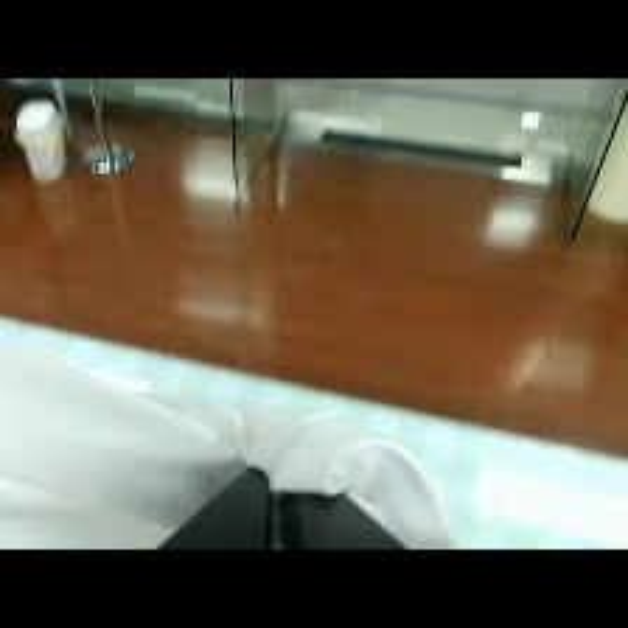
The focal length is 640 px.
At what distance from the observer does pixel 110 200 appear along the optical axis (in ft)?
5.962

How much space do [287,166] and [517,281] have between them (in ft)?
2.522

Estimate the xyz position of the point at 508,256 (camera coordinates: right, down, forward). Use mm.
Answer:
(589, -231, 1605)

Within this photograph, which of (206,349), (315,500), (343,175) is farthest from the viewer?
(343,175)

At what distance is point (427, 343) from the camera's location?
54.64 inches

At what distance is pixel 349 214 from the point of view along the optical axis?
1740 mm

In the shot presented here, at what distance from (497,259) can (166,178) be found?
0.960 m

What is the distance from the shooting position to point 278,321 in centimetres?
144.6

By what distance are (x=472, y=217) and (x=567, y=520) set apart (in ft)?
3.645

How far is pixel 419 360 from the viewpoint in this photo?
1350mm

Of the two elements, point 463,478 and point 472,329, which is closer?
point 463,478

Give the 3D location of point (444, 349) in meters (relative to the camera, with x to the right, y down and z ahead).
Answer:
(0.367, 0.000, 1.374)

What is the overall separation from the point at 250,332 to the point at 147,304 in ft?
0.871

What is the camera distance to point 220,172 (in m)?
1.909

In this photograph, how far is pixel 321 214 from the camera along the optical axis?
174.2cm

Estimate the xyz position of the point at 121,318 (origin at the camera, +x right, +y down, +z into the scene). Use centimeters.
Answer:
(-34.5, -7.0, 146.9)

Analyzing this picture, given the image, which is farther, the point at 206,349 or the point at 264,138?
the point at 264,138

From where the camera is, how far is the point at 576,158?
1818 millimetres

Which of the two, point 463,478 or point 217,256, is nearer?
point 463,478

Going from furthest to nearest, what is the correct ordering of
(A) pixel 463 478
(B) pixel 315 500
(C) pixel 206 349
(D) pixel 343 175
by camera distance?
(D) pixel 343 175 > (C) pixel 206 349 > (A) pixel 463 478 > (B) pixel 315 500

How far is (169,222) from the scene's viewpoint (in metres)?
1.732

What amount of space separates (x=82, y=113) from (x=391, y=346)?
1433 mm

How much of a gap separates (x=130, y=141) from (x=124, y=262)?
0.624 m
